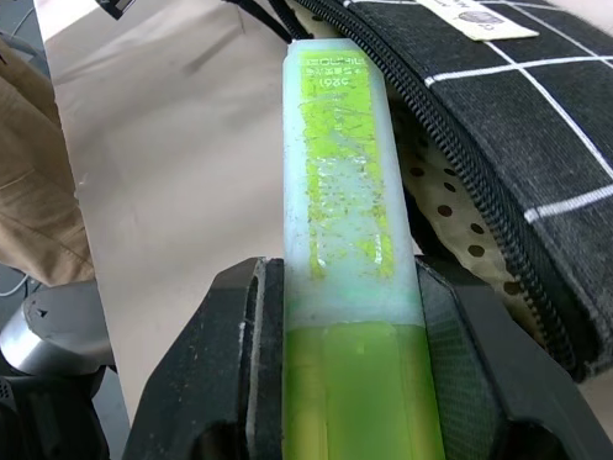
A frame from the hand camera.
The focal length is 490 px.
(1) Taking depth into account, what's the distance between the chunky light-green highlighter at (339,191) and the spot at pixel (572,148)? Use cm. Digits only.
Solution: 5.6
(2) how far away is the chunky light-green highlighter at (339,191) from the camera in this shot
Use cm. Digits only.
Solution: 9.7
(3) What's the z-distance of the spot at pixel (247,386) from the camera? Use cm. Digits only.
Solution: 6.4
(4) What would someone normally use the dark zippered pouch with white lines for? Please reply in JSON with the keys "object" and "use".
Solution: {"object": "zippered pouch", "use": "storing and carrying small items"}
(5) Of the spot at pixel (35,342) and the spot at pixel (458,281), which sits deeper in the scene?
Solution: spot at pixel (35,342)
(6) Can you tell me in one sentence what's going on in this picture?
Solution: A black gripper holds a green pen-like item with a worn label above a pale surface, beside a dark zippered pouch with a white grid pattern.
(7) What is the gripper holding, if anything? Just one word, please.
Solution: Highlighter
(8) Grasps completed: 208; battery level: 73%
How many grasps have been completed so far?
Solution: 208 grasps
